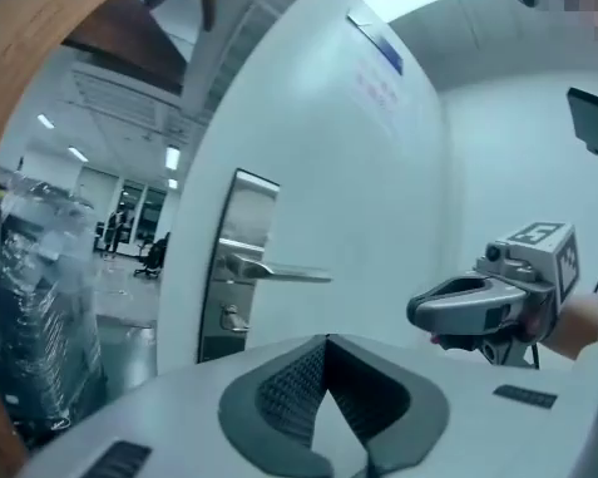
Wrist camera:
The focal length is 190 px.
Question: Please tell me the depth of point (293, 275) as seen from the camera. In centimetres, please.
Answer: 23.8

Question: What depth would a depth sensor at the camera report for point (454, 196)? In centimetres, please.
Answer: 67.4

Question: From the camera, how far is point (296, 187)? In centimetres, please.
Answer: 31.8

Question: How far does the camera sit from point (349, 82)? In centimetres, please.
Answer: 37.1

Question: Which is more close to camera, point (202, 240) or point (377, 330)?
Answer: point (202, 240)

